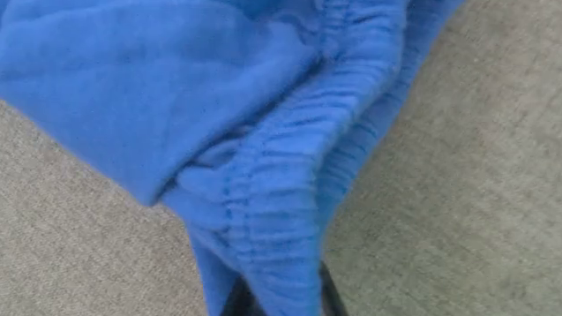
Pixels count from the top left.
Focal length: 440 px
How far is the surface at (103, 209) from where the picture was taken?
About 146 mm.
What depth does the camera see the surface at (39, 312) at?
147 mm, roughly.
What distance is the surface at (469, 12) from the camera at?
Depth: 136 mm.
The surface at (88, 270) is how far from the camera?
That's 144 mm.
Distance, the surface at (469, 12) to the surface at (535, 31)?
Looks like 19 mm.
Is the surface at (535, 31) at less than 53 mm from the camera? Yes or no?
no
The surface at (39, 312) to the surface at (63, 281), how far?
About 15 mm, straight-line.
